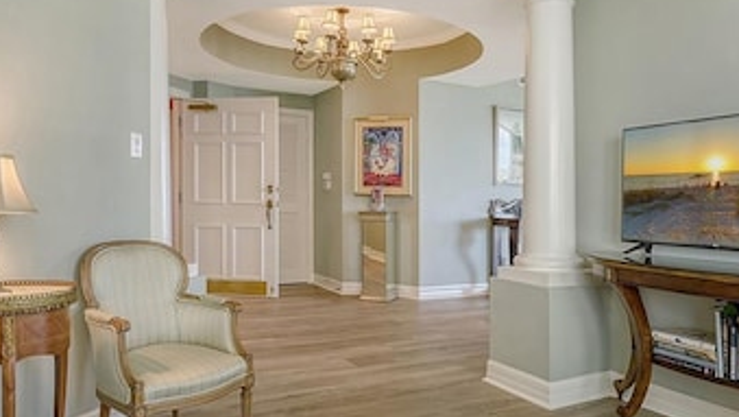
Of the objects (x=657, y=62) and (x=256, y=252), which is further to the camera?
(x=256, y=252)

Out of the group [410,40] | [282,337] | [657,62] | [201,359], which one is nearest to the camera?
[201,359]

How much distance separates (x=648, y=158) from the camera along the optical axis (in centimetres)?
280

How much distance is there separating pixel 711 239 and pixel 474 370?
1.67m

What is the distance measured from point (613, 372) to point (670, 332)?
65 cm

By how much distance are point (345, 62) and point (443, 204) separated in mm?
2254

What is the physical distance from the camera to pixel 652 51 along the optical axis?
291 centimetres

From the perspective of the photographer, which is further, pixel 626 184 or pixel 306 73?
pixel 306 73

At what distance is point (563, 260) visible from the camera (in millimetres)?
3185

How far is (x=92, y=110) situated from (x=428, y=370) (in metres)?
2.40

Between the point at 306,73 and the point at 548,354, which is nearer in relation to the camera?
the point at 548,354

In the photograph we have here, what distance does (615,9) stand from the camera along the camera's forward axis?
10.2 feet

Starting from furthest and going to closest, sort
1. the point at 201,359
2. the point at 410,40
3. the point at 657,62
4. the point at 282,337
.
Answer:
1. the point at 410,40
2. the point at 282,337
3. the point at 657,62
4. the point at 201,359

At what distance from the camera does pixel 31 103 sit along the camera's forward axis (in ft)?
7.64

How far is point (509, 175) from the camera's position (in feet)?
21.7

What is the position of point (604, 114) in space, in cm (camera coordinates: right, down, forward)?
(133, -53, 317)

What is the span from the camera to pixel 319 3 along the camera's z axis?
385 centimetres

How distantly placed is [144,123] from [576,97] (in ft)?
7.86

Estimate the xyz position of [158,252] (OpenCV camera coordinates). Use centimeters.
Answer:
(-99, 20, 277)

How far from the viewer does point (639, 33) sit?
2.97 m

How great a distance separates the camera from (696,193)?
101 inches

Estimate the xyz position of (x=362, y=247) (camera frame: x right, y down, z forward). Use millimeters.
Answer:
(-57, 415, 6253)

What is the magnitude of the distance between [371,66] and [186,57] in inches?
70.5
